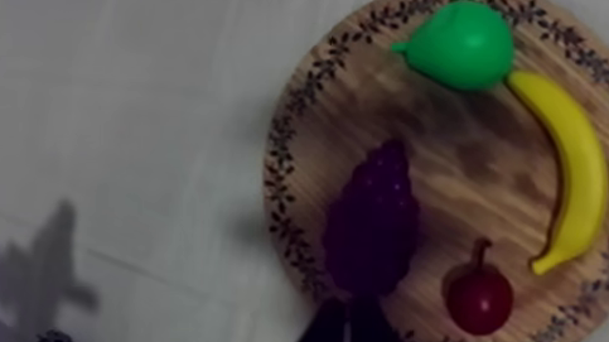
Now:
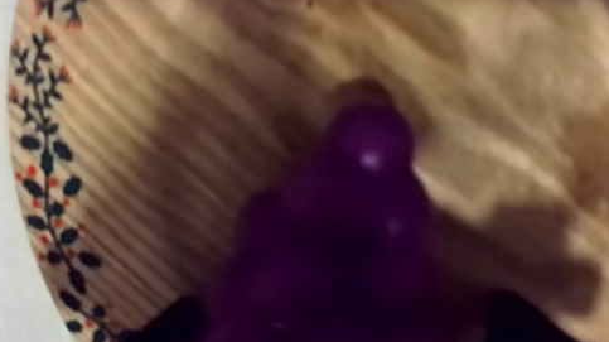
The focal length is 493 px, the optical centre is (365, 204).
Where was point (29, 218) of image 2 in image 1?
[266, 182]
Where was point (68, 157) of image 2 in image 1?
[290, 159]
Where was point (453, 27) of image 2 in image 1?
[419, 121]
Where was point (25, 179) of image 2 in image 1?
[269, 166]
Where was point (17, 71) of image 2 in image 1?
[273, 127]
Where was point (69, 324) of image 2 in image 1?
[270, 228]
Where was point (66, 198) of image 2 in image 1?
[285, 174]
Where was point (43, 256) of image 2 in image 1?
[268, 197]
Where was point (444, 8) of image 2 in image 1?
[416, 116]
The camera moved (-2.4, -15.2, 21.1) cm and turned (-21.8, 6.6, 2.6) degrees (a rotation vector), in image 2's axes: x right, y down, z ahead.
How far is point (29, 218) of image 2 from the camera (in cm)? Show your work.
Match in image 1: (266, 182)
Lens distortion: too large to triangulate
Depth by eye ≈ 11.7 cm
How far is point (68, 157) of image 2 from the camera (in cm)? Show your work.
Match in image 1: (290, 159)
Lens distortion: too large to triangulate
Depth by eye ≈ 11.2 cm
